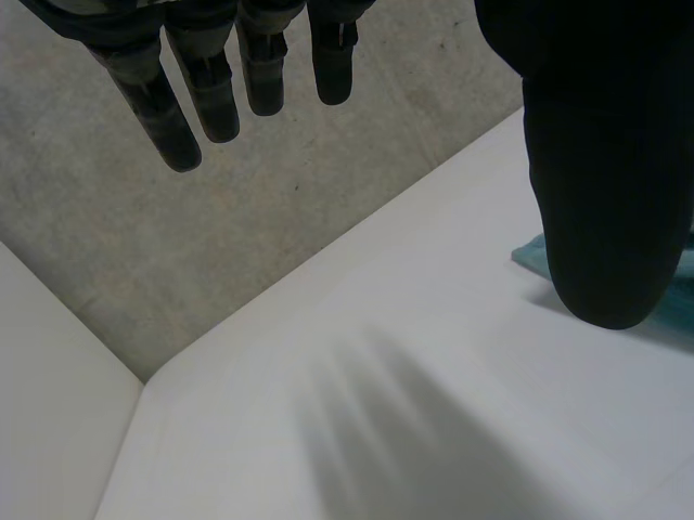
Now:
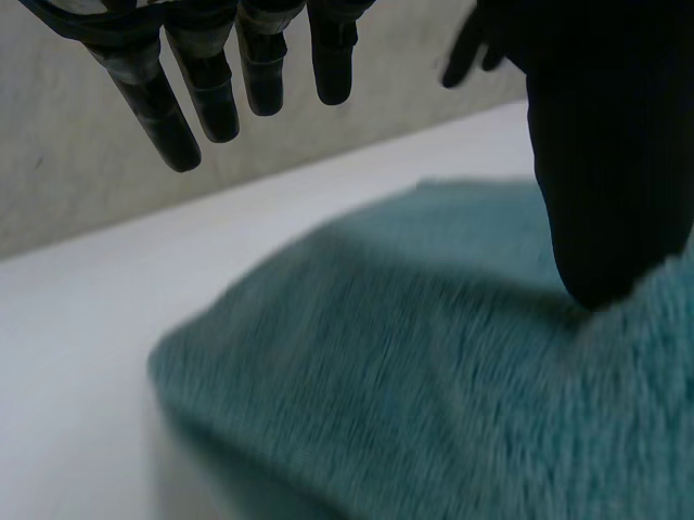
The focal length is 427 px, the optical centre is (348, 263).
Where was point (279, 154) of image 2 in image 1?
[472, 120]
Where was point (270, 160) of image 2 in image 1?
[466, 128]
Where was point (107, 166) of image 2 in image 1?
[342, 175]
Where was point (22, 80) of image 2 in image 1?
[274, 127]
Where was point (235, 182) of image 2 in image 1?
[441, 158]
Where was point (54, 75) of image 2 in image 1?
[293, 115]
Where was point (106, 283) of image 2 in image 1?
[397, 257]
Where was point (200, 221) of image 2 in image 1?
[436, 195]
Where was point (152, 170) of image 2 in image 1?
[374, 168]
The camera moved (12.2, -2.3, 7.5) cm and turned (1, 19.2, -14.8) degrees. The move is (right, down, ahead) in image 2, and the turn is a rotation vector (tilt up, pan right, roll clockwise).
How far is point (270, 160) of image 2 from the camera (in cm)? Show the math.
Match in image 1: (466, 128)
Lens distortion: small
Without the rotation = (466, 128) rotated by (-1, -19.2, 14.8) degrees = (349, 157)
Disparity in x = 349 - 270 = 79 px
Pixels from centre = 349 - 348 = 1 px
Depth = (focal length * move right - pixels from centre * move ahead) / disparity = (427 * 12.2 - 1 * 7.5) / 79 = (5209.4 - 7.5) / 79 = 5201.9 / 79 = 65.8 cm
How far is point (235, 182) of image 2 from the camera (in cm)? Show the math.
Match in image 1: (441, 158)
Lens distortion: small
Without the rotation = (441, 158) rotated by (-1, -19.2, 14.8) degrees = (320, 177)
Disparity in x = 320 - 235 = 85 px
Pixels from centre = 320 - 348 = -28 px
Depth = (focal length * move right - pixels from centre * move ahead) / disparity = (427 * 12.2 - (-28) * 7.5) / 85 = (5209.4 - (-210)) / 85 = 5419.4 / 85 = 63.8 cm
